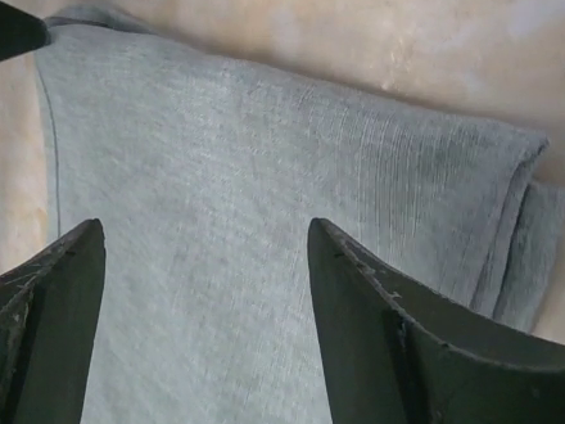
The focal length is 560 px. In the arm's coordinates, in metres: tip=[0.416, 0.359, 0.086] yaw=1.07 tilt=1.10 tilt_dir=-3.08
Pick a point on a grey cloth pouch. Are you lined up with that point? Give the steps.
Grey cloth pouch: pixel (211, 149)
Going straight down, the gripper lands at: (335, 212)
Error right in the image ≈ -0.062 m
Error up in the image ≈ 0.021 m
Image right, in the arm's axes = (cos(yaw), sin(yaw)) = (cos(1.07), sin(1.07)) = (0.480, 0.877)
Image up, in the arm's axes = (-sin(yaw), cos(yaw)) = (-0.877, 0.480)
Move = error right × image right + error up × image up = -0.062 × (0.480, 0.877) + 0.021 × (-0.877, 0.480) = (-0.048, -0.044) m
New position = tip + move = (0.416, 0.359) + (-0.048, -0.044) = (0.368, 0.315) m
Distance to move = √((-0.048)² + (-0.044)²) = 0.065 m
Lined up (within 0.02 m)? 0.065 ≥ 0.02, so no
